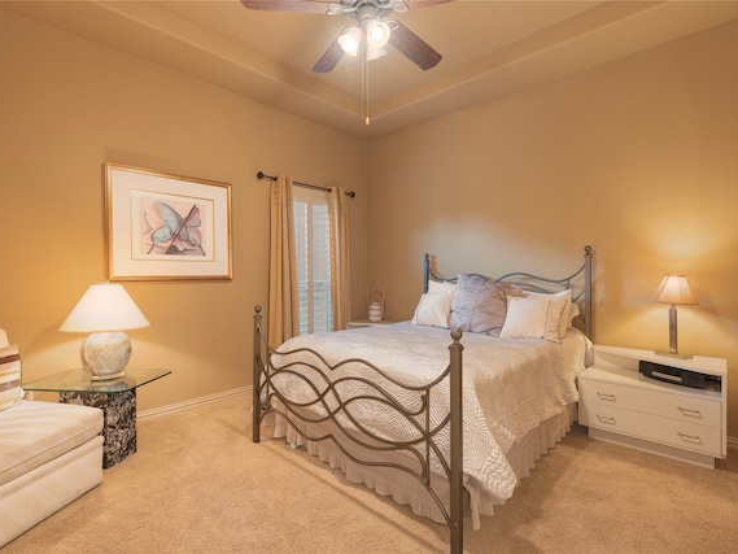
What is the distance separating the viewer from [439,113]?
161 inches

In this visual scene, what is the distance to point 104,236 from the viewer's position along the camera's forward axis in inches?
110

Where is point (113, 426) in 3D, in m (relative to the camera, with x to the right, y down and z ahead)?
(-1.64, 0.96, 2.29)

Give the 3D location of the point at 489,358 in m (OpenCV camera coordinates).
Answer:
(0.69, 0.47, 2.14)

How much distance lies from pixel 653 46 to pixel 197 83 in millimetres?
3764

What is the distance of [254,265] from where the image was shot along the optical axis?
3744 mm

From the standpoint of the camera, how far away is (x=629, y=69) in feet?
9.93

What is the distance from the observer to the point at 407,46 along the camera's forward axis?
92.6 inches

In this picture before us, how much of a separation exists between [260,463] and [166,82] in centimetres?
315

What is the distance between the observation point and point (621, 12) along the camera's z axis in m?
2.62

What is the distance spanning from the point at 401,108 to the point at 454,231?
145 cm

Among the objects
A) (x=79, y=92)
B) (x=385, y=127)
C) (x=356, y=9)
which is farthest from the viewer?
(x=385, y=127)

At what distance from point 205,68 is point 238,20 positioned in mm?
550

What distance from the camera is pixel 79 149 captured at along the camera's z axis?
267 centimetres

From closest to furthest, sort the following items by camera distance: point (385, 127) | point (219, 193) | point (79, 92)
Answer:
1. point (79, 92)
2. point (219, 193)
3. point (385, 127)

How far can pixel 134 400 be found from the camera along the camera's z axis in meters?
2.48

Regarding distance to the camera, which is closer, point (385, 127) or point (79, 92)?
point (79, 92)

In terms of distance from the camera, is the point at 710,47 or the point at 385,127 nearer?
the point at 710,47

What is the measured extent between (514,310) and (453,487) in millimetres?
1703

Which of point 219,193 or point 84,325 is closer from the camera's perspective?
point 84,325

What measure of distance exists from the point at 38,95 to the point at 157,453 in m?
2.63

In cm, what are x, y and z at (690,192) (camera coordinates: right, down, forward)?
(236, -62, 279)

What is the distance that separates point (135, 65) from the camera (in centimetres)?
293
